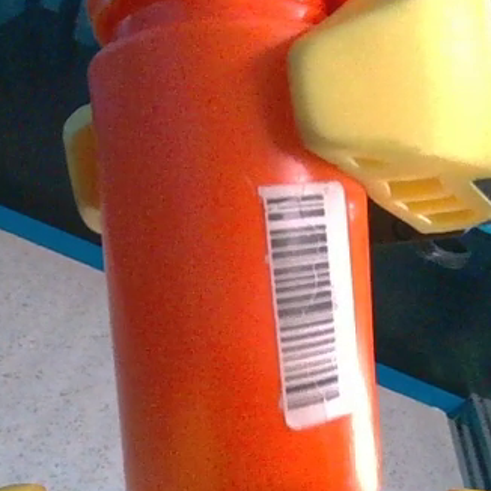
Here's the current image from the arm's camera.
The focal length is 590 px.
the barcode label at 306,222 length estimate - 4 centimeters
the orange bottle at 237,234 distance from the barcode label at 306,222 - 1 centimeter
